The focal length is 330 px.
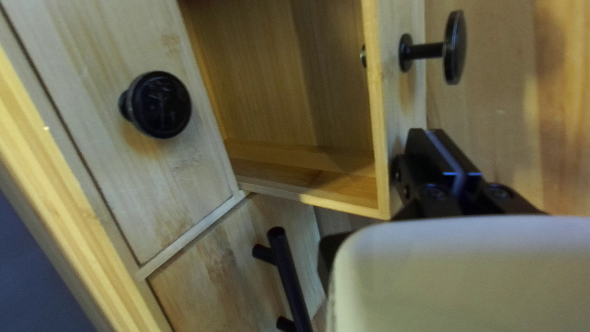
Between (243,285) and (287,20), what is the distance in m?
0.185

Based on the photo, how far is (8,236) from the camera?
457mm

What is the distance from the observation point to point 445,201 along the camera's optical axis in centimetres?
10.5

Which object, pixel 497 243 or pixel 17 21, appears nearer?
pixel 497 243

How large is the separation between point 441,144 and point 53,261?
1.092 ft

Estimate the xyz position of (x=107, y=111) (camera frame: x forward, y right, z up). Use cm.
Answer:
(14.9, -8.5, 2.2)

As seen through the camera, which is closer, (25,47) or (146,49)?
(25,47)

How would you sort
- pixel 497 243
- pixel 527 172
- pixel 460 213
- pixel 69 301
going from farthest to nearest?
pixel 69 301 → pixel 527 172 → pixel 460 213 → pixel 497 243

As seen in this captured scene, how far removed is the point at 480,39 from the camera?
0.566 feet

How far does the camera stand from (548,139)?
0.176 m

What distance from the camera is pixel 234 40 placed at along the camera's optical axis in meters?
0.250

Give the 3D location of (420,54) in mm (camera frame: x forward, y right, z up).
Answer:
(141, 56, 45)

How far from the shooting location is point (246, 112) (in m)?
0.277

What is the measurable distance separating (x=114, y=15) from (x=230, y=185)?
0.372 ft

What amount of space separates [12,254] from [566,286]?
0.611 m

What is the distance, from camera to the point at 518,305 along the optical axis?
5.9 cm

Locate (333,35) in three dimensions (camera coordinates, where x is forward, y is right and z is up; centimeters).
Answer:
(20.6, 2.7, 7.8)

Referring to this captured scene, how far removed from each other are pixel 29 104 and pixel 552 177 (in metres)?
0.261

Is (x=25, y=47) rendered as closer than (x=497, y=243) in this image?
No

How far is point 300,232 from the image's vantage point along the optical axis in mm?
280

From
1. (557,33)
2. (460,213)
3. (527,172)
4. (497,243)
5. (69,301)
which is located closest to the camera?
(497,243)

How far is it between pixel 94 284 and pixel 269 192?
14.5 cm

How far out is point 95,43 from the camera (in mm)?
143
